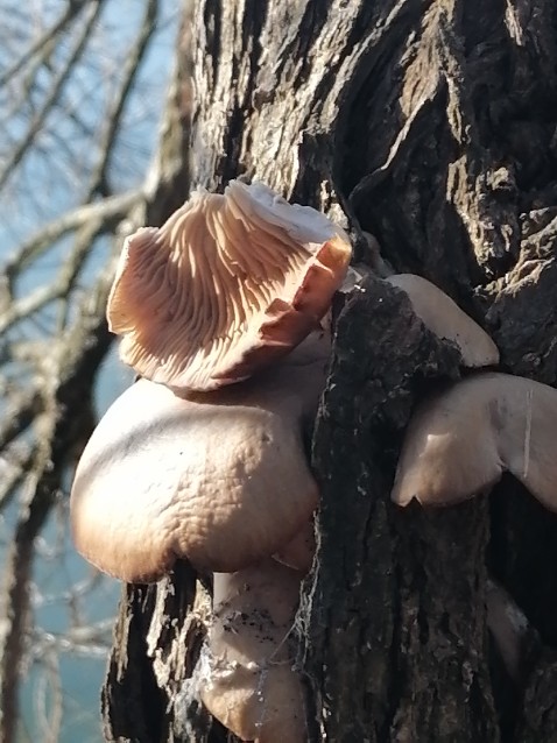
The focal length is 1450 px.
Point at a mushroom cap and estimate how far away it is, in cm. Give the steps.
Pixel: (199, 473)
Edges: (76, 543), (323, 384)
Size in the image = √((323 − 76)² + (543 − 384)²) = 294 px
Actual size ≈ 8.0 cm
Distance = focal length × actual size / size in the image = 1450 × 8.0 / 294 = 39.5 cm
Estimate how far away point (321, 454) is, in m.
0.386
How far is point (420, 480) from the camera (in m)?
0.373
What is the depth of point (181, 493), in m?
0.389
